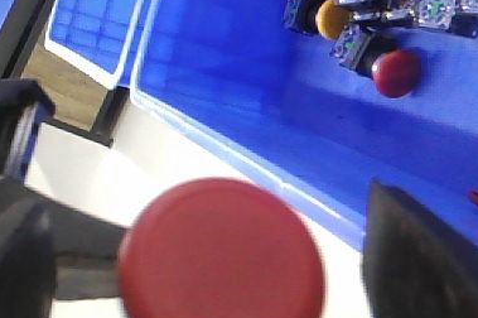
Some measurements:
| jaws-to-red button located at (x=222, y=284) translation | right 0.1in / down 0.1in / back 0.4in |
